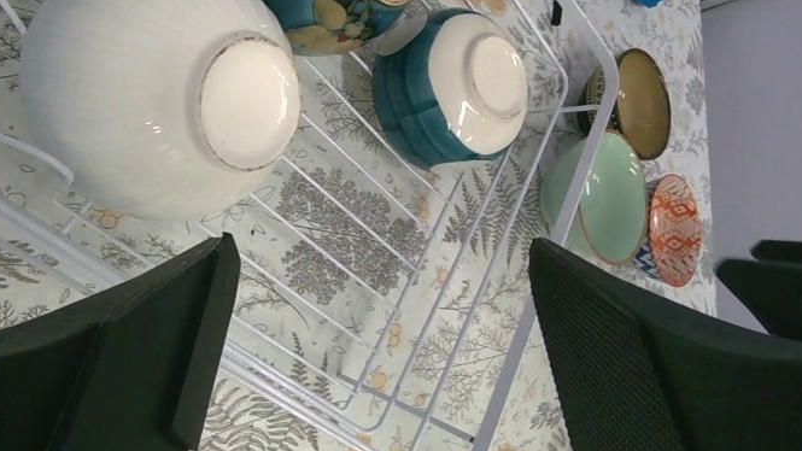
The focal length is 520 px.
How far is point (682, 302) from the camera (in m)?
0.65
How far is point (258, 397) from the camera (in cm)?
31.0
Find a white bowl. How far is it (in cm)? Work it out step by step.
Pixel: (157, 100)
Endpoints: (21, 85), (298, 85)
Size in the image = 298 - 21 = 277 px
True size ≈ 10.2 cm
Distance from the camera = focal length * true size / size in the image = 520 * 10.2 / 277 = 19.1 cm
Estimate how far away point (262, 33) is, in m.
0.21
